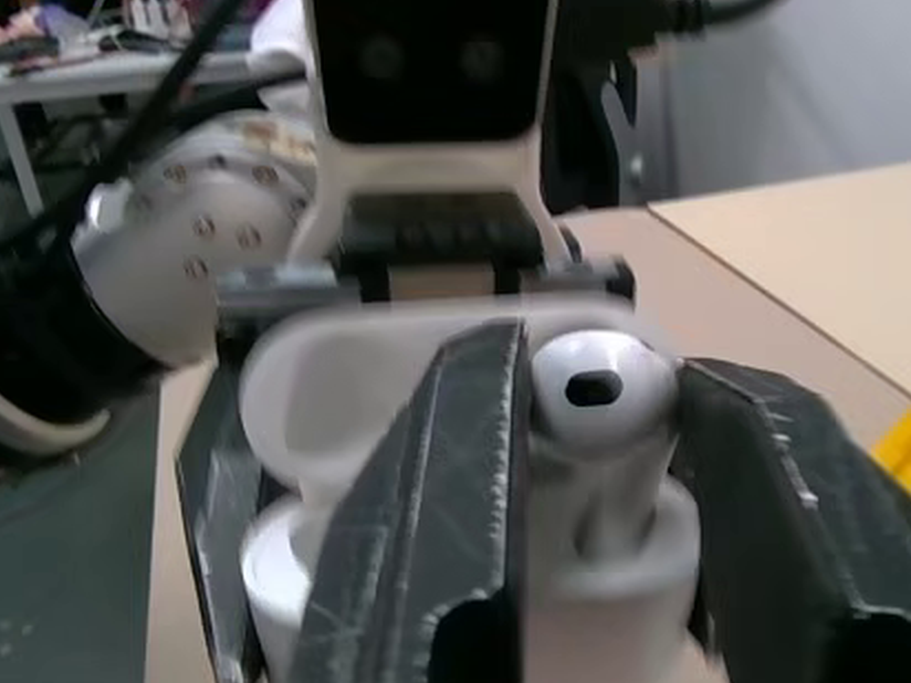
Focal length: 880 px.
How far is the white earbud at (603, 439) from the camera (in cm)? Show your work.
Actual size ≈ 2.8 cm
Opposite edges: (601, 558), (606, 332)
Size in the image = √((606 − 601)² + (558 − 332)²) = 226 px
Distance = focal length × actual size ÷ size in the image = 880 × 2.8 ÷ 226 = 10.9 cm
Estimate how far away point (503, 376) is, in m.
0.079
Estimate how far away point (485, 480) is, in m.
0.066
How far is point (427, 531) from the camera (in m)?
0.062
